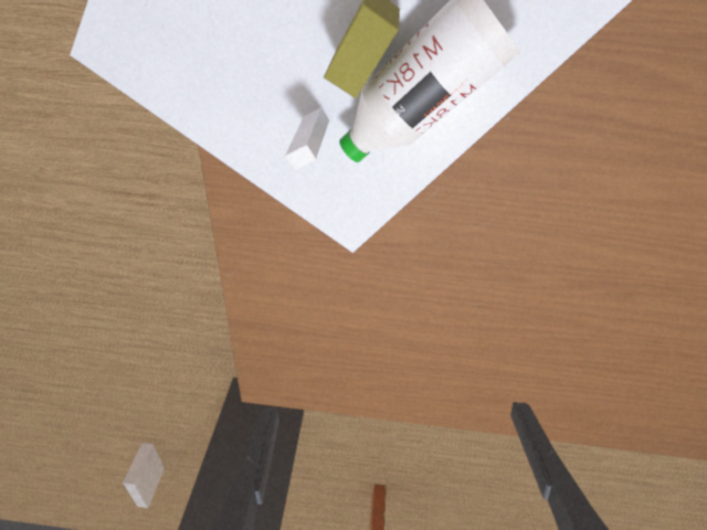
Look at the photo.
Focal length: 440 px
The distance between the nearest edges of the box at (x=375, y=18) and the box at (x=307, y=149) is 2.0 inches.
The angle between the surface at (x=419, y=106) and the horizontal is 5 deg.
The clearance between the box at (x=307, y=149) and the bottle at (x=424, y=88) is 0.6 inches.
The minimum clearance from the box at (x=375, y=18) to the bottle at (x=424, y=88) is 0.2 inches.
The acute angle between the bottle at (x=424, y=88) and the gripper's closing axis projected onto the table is 43 deg.
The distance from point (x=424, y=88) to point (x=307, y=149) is 4.3 inches.
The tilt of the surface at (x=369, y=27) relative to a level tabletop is 0 deg.
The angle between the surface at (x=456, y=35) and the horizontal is 32 deg.
